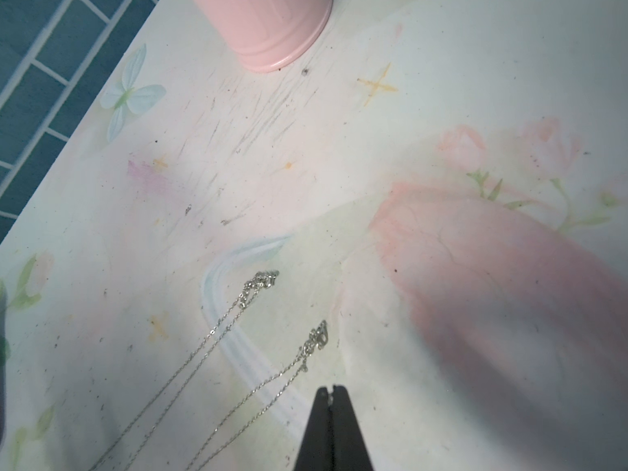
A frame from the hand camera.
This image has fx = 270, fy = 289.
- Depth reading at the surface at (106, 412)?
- Roughly 203 millimeters
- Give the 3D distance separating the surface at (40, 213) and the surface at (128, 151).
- Roughly 142 millimeters
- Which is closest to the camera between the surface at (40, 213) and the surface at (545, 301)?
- The surface at (545, 301)
